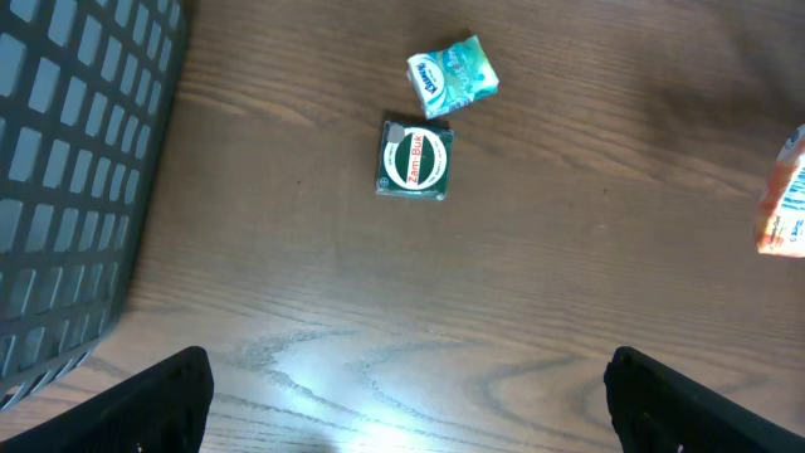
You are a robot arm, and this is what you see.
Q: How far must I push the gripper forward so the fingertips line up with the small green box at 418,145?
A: The small green box at 418,145: 28.7 cm.
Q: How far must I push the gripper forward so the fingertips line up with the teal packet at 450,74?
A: The teal packet at 450,74: 31.0 cm.
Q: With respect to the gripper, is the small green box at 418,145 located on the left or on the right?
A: Going by the photo, right.
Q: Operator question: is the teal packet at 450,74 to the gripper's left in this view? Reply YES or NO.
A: NO
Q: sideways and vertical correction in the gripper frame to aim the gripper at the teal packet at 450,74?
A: Move 3.9 cm right and 3.5 cm up.
